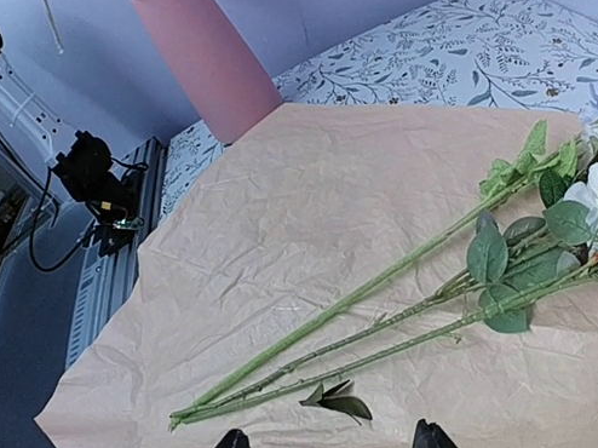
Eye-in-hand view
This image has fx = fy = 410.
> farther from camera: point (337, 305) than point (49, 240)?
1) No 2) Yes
1)
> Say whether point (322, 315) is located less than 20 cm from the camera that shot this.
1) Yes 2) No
2)
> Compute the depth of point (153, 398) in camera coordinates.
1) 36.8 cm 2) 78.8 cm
1)
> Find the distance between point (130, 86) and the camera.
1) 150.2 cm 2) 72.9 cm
2)
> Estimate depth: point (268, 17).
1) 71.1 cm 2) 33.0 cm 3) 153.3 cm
1)
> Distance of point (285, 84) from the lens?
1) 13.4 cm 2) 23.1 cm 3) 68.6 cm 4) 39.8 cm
3)
